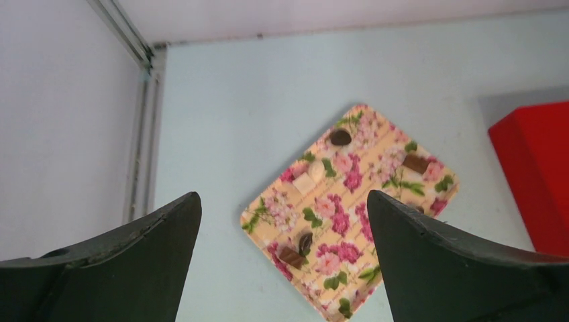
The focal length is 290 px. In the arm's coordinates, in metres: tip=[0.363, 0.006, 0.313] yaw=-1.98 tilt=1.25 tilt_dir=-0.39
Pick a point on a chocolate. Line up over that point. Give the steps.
Chocolate: pixel (289, 256)
Going straight down, the gripper lands at: (296, 245)
Error right in the picture ~ -0.010 m
Error up in the picture ~ -0.016 m
Picture right, in the arm's axes = (cos(yaw), sin(yaw)) = (cos(-1.98), sin(-1.98)) = (-0.398, -0.917)
Picture up, in the arm's axes = (-sin(yaw), cos(yaw)) = (0.917, -0.398)
Move = error right * picture right + error up * picture up = -0.010 * (-0.398, -0.917) + (-0.016) * (0.917, -0.398) = (-0.011, 0.016) m
New position = tip + move = (0.363, 0.006) + (-0.011, 0.016) = (0.352, 0.022) m
Distance to move = sqrt((-0.011)**2 + 0.016**2) = 0.019 m
Lined up before moving (within 0.02 m)? 0.019 < 0.02, so yes
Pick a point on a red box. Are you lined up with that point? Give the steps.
Red box: pixel (530, 133)
Going straight down, the gripper lands at: (296, 245)
Error right in the picture ~ 0.342 m
Error up in the picture ~ 0.146 m
Picture right, in the arm's axes = (cos(yaw), sin(yaw)) = (cos(-1.98), sin(-1.98)) = (-0.398, -0.917)
Picture up, in the arm's axes = (-sin(yaw), cos(yaw)) = (0.917, -0.398)
Move = error right * picture right + error up * picture up = 0.342 * (-0.398, -0.917) + 0.146 * (0.917, -0.398) = (-0.002, -0.372) m
New position = tip + move = (0.363, 0.006) + (-0.002, -0.372) = (0.361, -0.366) m
Distance to move = sqrt((-0.002)**2 + (-0.372)**2) = 0.372 m
Lined up (within 0.02 m)? 0.372 >= 0.02, so no
